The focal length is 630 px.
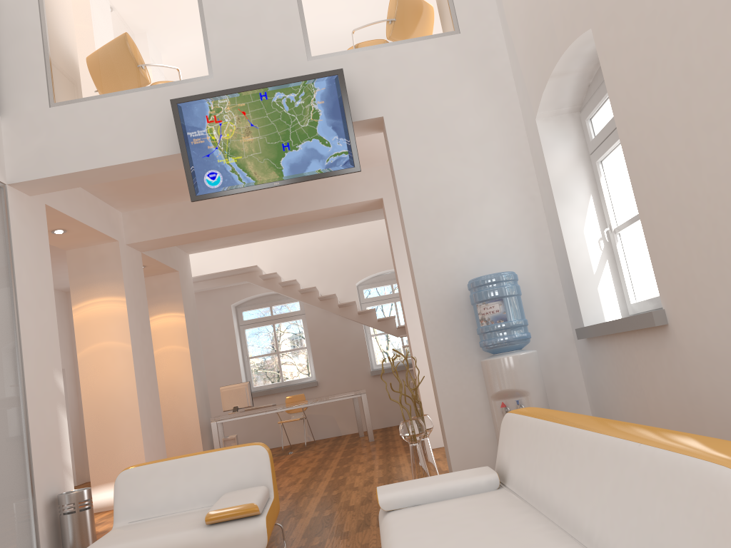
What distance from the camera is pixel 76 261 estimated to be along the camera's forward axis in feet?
24.3

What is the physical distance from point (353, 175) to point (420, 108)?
2.55m

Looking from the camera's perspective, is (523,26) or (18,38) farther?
(18,38)

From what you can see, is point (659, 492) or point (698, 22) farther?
point (698, 22)

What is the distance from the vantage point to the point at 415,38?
5.33 m

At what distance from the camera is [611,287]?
465cm

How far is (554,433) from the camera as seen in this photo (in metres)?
2.20

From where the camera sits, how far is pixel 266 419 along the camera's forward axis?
36.5 ft

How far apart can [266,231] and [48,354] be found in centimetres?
479

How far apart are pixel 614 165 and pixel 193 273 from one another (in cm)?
848

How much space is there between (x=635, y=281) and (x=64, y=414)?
480cm

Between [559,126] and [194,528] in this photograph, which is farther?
[559,126]

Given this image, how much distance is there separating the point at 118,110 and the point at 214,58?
906 millimetres

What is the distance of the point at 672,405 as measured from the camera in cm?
342

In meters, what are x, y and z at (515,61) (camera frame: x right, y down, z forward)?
(1.21, -1.72, 5.12)

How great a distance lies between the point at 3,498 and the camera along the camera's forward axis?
14.6 ft

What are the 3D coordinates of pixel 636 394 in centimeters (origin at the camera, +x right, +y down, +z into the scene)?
(166, 74, 388)

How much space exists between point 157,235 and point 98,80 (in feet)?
8.46

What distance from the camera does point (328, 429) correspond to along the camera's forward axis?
36.4 feet

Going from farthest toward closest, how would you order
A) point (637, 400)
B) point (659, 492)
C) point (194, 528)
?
point (637, 400) → point (194, 528) → point (659, 492)

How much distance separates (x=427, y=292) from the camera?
499cm

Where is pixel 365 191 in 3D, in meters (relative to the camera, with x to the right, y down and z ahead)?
(0.00, -1.00, 7.66)

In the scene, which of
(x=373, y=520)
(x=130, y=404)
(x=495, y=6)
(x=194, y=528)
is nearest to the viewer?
(x=194, y=528)
